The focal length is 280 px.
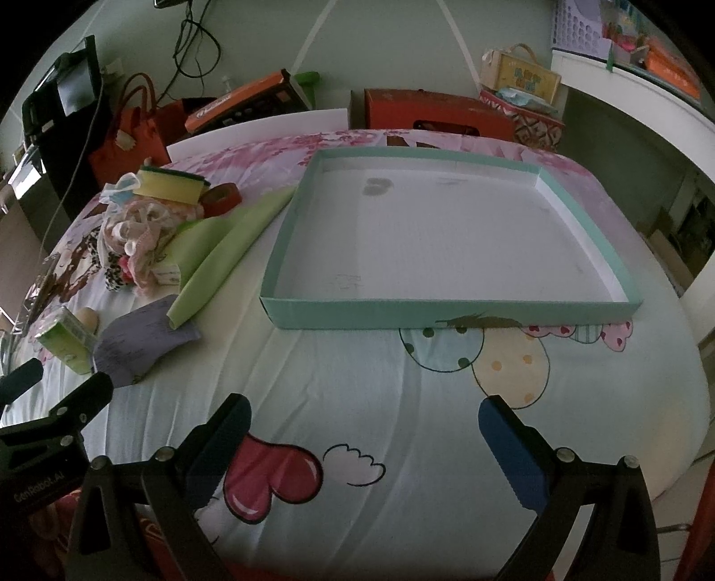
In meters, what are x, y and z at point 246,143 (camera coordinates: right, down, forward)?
(-0.217, -0.325, 0.411)

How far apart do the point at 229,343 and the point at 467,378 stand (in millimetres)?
151

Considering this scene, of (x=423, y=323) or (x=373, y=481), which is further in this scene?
(x=423, y=323)

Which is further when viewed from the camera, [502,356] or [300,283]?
[300,283]

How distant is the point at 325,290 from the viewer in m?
0.189

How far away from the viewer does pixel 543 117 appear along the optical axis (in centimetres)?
44.7

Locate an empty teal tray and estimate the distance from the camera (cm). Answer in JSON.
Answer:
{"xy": [452, 313], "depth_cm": 15.3}

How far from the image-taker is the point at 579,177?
331mm

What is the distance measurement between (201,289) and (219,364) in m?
0.063

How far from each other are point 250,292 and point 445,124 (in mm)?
539

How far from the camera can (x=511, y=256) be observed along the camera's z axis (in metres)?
0.206

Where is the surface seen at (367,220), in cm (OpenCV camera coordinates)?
(0.5, -8.5, 23.5)

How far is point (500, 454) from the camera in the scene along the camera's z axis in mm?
81

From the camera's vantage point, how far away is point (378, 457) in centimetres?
12.6

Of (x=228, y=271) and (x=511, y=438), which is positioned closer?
(x=511, y=438)

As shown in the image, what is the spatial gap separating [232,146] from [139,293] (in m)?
0.377

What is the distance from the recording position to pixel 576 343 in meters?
0.156

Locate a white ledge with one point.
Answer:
(648, 107)

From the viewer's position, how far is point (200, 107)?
49.2 cm
